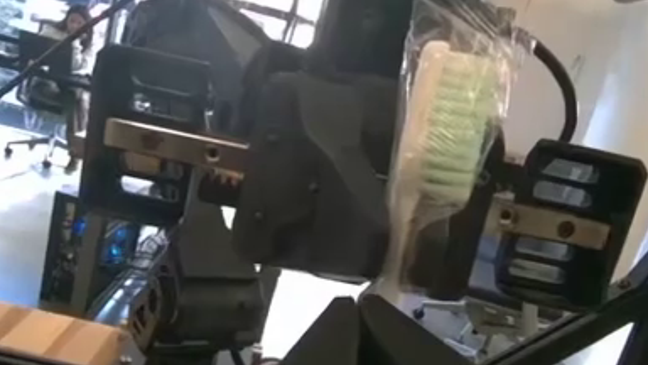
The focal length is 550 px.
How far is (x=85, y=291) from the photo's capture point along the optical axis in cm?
181.2

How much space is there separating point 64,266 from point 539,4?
3874mm

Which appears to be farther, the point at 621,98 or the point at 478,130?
the point at 621,98

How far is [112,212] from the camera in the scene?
0.187 m

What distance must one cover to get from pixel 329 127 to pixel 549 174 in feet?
0.287

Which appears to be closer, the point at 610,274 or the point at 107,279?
the point at 610,274

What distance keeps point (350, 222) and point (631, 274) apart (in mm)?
380

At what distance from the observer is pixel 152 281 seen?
38.6cm

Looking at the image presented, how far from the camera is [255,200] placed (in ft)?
0.557

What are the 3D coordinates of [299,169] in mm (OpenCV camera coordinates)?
(-7, -3, 159)

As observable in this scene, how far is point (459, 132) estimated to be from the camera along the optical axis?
116 millimetres

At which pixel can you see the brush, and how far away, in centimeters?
(446, 114), 11.6 centimeters

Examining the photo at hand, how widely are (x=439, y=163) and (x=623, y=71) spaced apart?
4378 millimetres

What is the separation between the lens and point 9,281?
234.9 centimetres

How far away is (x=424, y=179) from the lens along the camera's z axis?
115 mm

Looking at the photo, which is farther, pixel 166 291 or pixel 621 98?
pixel 621 98

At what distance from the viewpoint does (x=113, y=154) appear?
18.5cm

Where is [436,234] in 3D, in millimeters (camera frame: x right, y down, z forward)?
(23, 11, 115)
